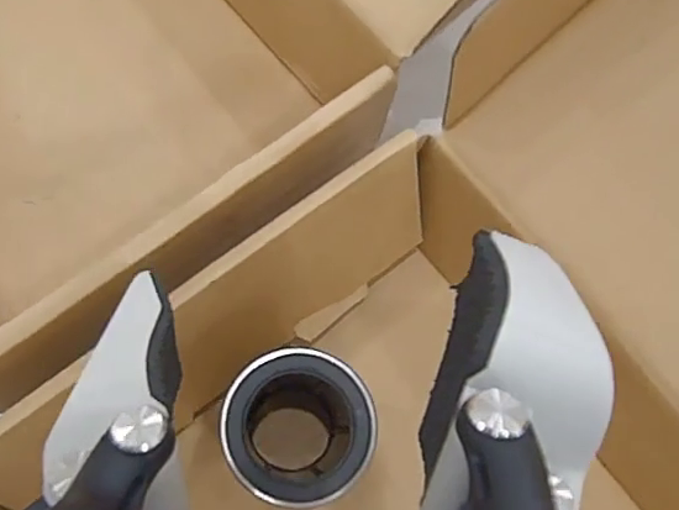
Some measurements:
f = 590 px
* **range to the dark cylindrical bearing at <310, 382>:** 8 inches
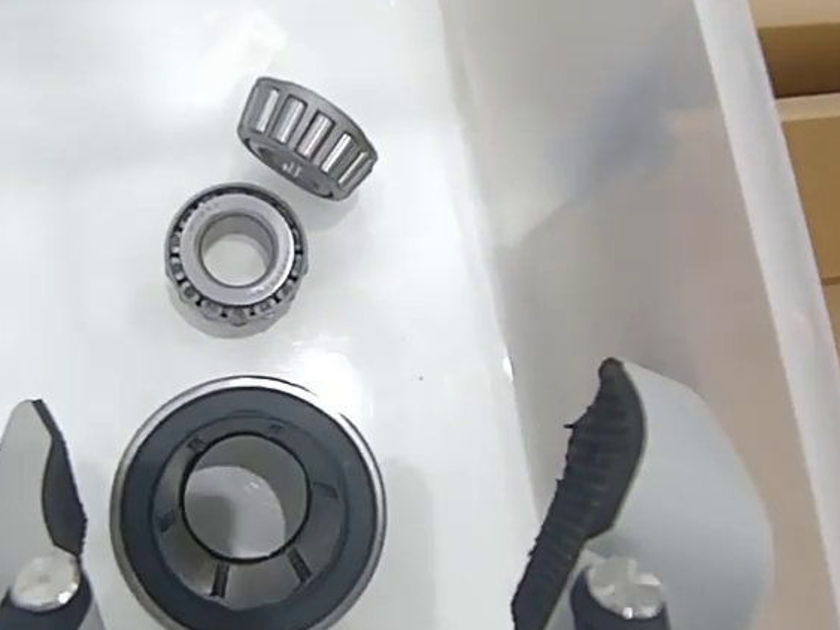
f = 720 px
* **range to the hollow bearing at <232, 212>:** 7 inches
